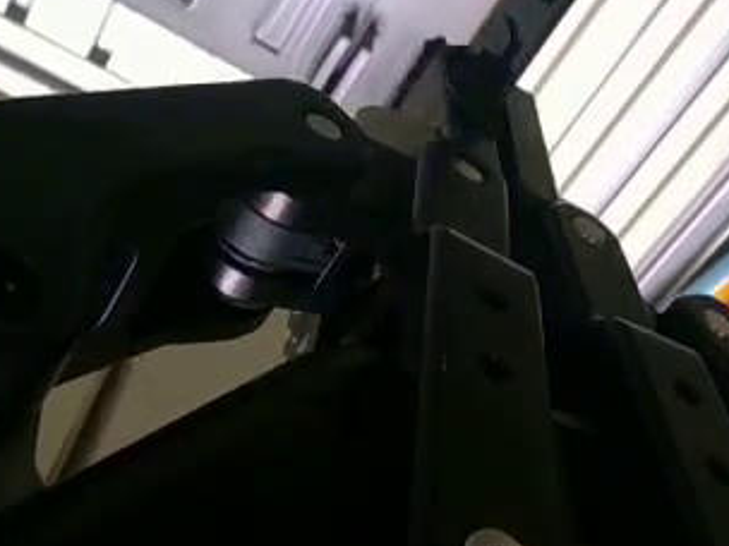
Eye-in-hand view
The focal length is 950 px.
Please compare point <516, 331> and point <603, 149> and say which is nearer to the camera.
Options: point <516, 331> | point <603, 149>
point <516, 331>
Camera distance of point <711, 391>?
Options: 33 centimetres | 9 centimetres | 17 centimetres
9 centimetres
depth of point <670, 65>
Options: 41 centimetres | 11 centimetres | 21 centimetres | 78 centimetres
41 centimetres
